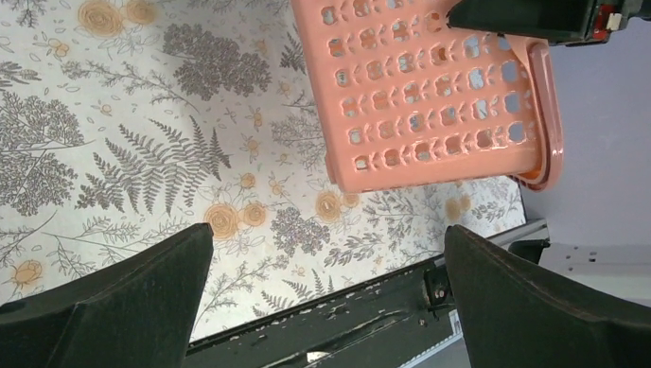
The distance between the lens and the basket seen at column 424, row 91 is 29 cm.
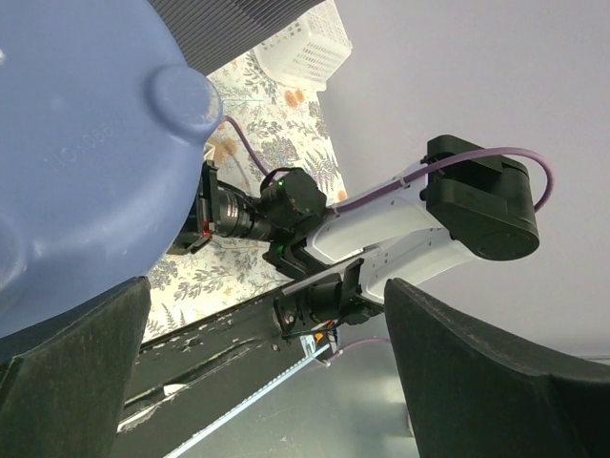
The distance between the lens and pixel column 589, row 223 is 77 cm.
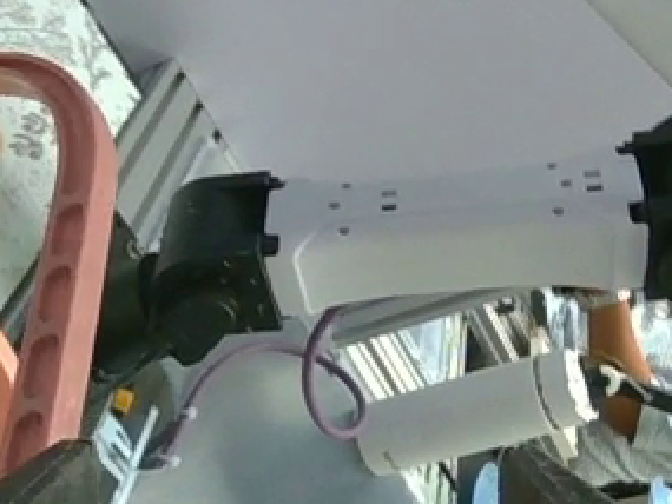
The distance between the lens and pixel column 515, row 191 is 53 cm.
